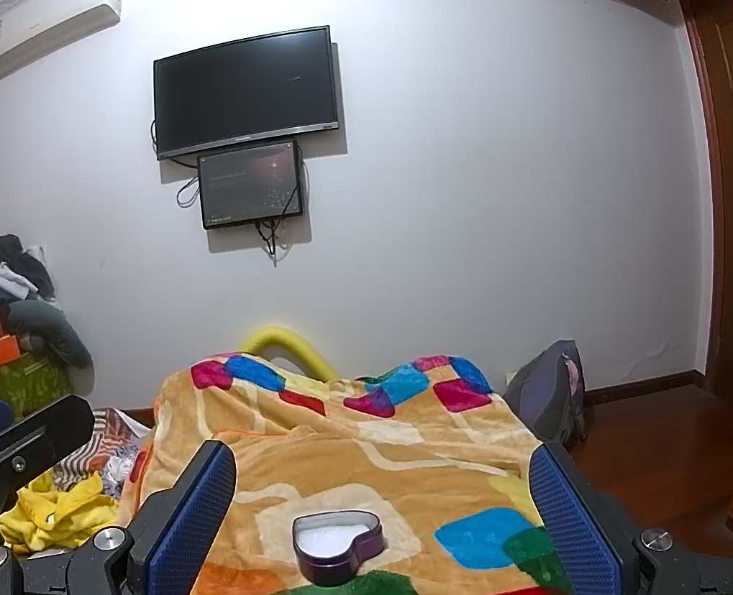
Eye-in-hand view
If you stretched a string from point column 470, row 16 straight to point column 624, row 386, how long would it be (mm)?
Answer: 1804 millimeters.
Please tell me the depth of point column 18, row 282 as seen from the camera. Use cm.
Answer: 149.4 centimeters.
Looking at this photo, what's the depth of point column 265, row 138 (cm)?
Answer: 156.5 centimeters.
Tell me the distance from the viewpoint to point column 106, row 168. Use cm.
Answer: 161.6 centimeters.
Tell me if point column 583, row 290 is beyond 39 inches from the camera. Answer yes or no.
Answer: Yes.
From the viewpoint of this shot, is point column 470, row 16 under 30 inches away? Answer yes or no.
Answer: No.
